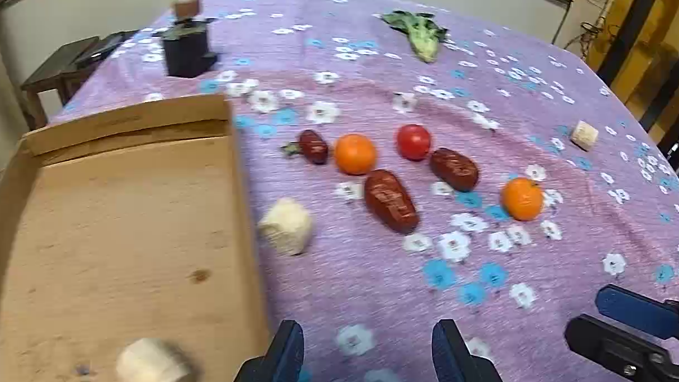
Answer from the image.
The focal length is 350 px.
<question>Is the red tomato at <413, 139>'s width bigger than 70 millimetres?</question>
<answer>no</answer>
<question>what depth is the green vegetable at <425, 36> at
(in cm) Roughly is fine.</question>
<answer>~43 centimetres</answer>
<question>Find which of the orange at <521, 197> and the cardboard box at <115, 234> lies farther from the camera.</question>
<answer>the orange</answer>
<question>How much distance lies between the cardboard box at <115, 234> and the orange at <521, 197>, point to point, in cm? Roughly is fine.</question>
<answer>~30 centimetres</answer>
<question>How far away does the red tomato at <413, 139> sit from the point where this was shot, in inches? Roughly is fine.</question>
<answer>~11 inches</answer>
